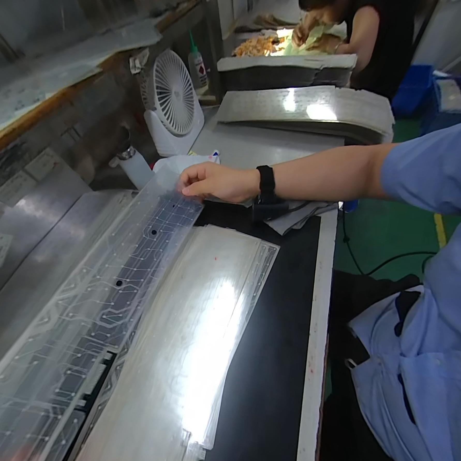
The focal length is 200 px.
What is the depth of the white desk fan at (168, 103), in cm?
49.9
